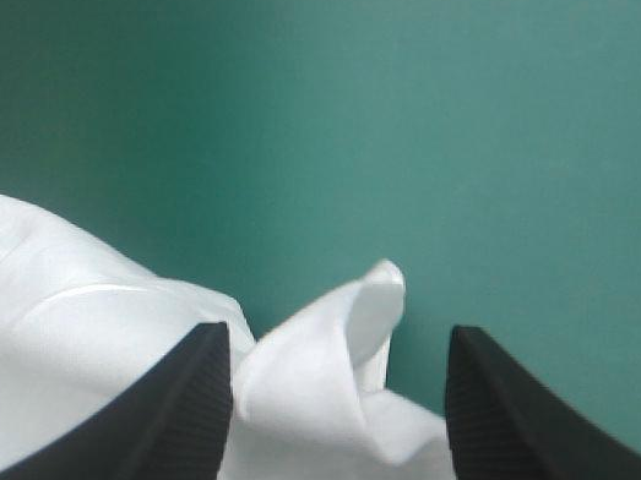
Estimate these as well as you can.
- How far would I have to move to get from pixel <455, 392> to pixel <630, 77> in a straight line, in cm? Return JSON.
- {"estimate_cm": 32.5}
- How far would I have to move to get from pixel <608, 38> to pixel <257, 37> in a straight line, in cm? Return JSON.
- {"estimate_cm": 22.8}
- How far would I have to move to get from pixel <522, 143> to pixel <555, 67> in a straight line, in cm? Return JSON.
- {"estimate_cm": 5.5}
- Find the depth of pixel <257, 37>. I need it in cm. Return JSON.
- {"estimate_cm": 41.4}
